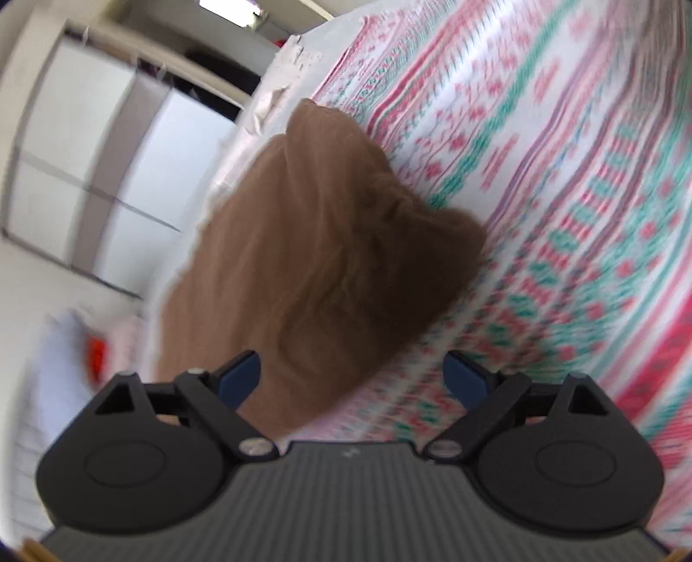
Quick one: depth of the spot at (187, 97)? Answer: It's roughly 1.60 meters from the lens.
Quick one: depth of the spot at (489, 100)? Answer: It's roughly 0.18 meters from the lens.
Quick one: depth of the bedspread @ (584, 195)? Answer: It's roughly 0.11 meters from the lens.
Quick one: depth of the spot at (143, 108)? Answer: It's roughly 1.51 meters from the lens.
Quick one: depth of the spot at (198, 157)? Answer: It's roughly 1.84 meters from the lens.
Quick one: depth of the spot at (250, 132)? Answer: It's roughly 0.72 meters from the lens.
